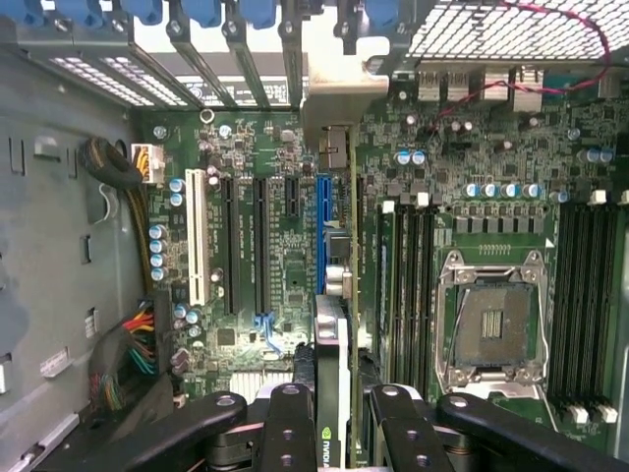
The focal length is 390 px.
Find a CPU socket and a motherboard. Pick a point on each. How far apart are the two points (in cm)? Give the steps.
CPU socket: pixel (489, 333), depth: about 26.6 cm
Motherboard: pixel (489, 213), depth: about 25.8 cm
Offset in the image plane: about 8.2 cm
Depth offset = 26.6 - 25.8 = 0.8 cm
Total distance = sqrt(offset in the image plane^2 + depth offset^2) = sqrt(8.2^2 + 0.8^2) = 8.2 cm
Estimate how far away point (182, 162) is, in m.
0.25
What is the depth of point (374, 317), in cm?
26.3
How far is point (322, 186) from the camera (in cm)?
24.3
